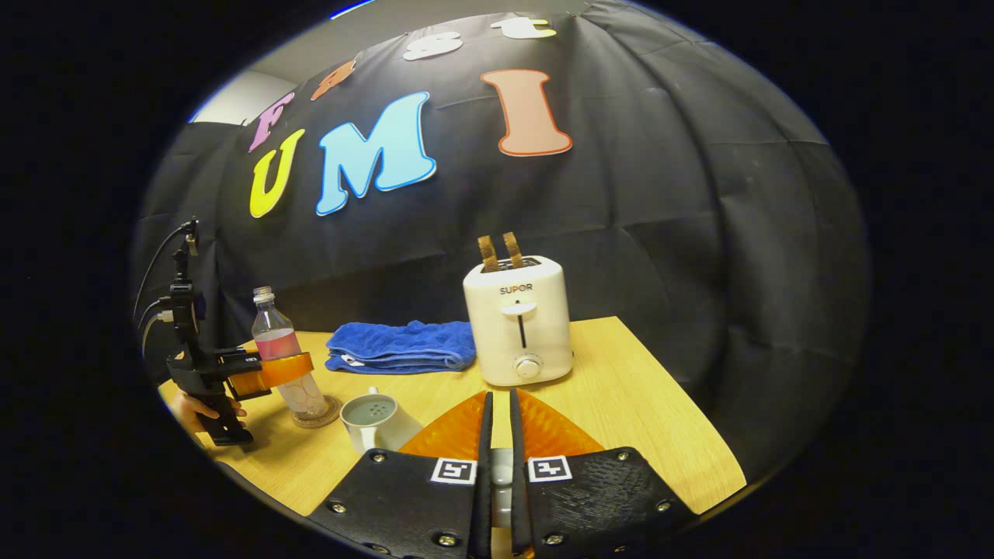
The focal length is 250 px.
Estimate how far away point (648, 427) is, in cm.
17.1
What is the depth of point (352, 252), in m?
0.506
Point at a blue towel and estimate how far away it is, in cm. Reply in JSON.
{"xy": [370, 348], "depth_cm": 41.9}
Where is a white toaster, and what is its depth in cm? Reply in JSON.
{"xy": [516, 296], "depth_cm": 26.3}
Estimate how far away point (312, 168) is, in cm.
46.3
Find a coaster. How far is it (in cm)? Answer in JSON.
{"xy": [319, 421], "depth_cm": 21.0}
